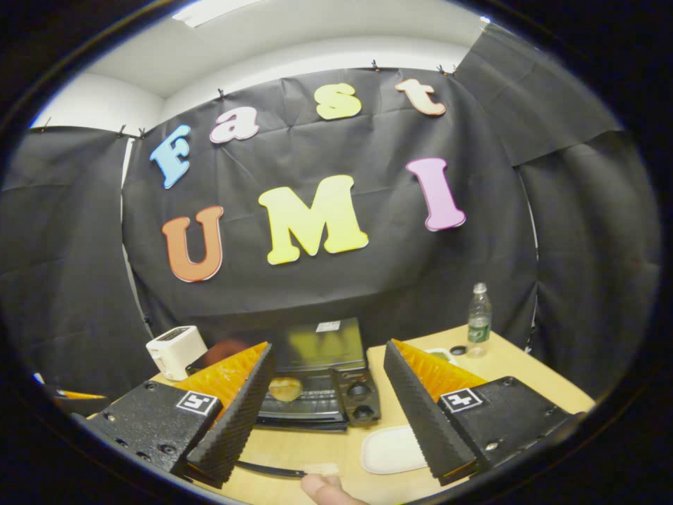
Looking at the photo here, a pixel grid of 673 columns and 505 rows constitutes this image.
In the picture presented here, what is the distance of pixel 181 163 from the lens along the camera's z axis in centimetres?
77.3

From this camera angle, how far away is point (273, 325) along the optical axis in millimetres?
756

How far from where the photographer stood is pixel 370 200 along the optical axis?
2.594 feet

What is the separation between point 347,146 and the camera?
2.637 feet

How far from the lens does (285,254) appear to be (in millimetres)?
786

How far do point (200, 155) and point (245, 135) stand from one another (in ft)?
0.758

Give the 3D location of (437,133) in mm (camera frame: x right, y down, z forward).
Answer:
(438, -576, 771)

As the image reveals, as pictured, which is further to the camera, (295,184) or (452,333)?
(295,184)

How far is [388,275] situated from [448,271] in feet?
0.766

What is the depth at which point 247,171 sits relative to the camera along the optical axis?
0.805m

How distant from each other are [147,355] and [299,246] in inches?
33.05

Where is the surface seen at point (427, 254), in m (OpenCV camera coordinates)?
(0.327, 0.009, 0.759)

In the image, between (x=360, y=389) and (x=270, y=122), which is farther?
(x=270, y=122)

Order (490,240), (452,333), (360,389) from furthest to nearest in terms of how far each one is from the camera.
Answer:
(490,240) > (452,333) > (360,389)

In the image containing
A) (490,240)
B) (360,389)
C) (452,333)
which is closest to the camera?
(360,389)

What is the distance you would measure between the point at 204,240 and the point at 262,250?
0.258 metres

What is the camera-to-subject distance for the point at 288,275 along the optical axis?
776mm

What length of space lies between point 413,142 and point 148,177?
1.220 m

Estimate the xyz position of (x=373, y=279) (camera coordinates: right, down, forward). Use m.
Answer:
(0.128, 0.105, 0.768)

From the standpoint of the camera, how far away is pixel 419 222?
0.765m

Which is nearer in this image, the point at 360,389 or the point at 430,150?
the point at 360,389

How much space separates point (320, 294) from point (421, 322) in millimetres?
395

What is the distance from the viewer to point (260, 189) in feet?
2.640
